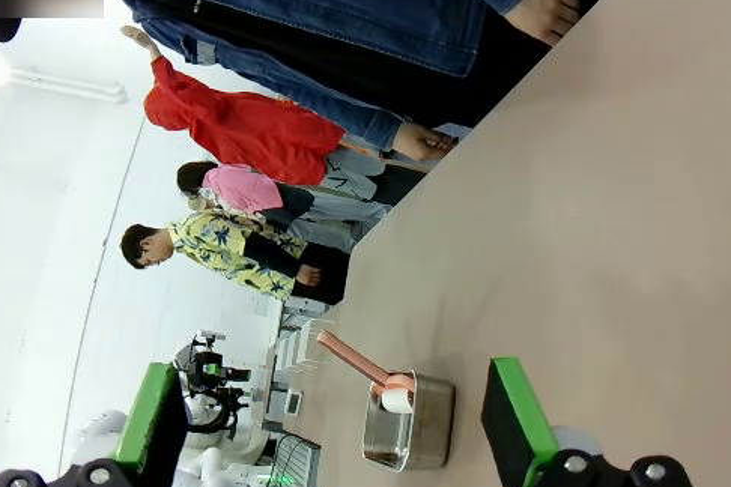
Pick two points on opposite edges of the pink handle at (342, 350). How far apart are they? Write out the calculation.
Physical size ≈ 10.8 cm
Opposite edges: (319, 334), (385, 380)
Size in the image = √((385 - 319)² + (380 - 334)²) = 80 px
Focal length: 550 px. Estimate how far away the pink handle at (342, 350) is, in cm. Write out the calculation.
Depth = focal length × physical size / size in the image = 550 × 10.8 / 80 = 74.2 cm
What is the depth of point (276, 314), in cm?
476.5
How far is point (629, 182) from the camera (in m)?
0.410
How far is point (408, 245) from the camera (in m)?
0.940
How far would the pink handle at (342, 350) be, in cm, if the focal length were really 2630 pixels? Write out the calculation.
Depth = focal length × physical size / size in the image = 2630 × 10.8 / 80 = 355.1 cm
